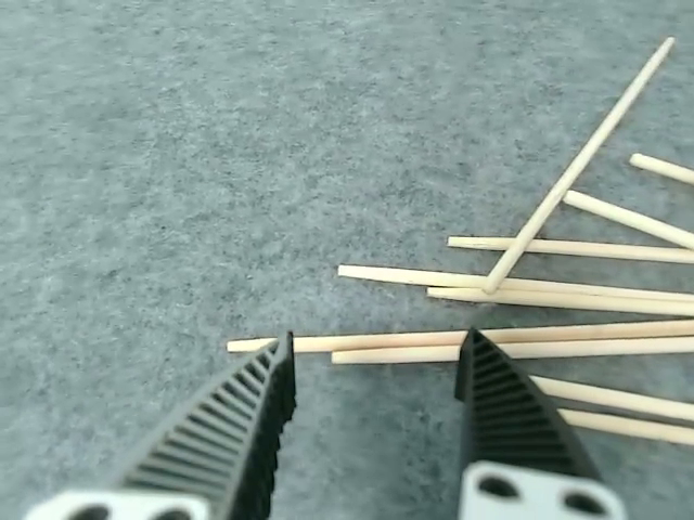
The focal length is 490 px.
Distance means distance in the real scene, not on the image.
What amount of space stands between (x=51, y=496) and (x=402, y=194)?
17.8 cm

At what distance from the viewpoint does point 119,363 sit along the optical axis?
191 mm

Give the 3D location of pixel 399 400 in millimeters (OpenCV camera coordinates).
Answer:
(20, 51, 179)

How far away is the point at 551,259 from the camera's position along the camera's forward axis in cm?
20.3

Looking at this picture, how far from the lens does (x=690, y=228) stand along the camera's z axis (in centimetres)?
20.7

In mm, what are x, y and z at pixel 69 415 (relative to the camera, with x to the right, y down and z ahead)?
(-103, 58, 183)

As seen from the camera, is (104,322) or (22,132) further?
(22,132)

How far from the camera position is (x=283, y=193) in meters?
0.225

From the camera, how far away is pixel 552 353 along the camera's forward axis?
18.4cm

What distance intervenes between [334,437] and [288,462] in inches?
0.70

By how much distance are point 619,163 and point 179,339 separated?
0.680 feet

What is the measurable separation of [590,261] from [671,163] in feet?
0.225

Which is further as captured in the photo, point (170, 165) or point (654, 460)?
point (170, 165)

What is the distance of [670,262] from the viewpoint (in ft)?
0.655

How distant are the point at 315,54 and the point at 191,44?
0.235 ft

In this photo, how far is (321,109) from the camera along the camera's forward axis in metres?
0.249

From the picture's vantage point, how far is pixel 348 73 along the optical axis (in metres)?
0.260

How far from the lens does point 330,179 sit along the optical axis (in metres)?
0.228

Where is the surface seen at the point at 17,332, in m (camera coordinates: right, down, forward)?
(-0.134, 0.029, 0.200)

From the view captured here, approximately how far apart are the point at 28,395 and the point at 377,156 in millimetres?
176

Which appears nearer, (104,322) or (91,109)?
(104,322)
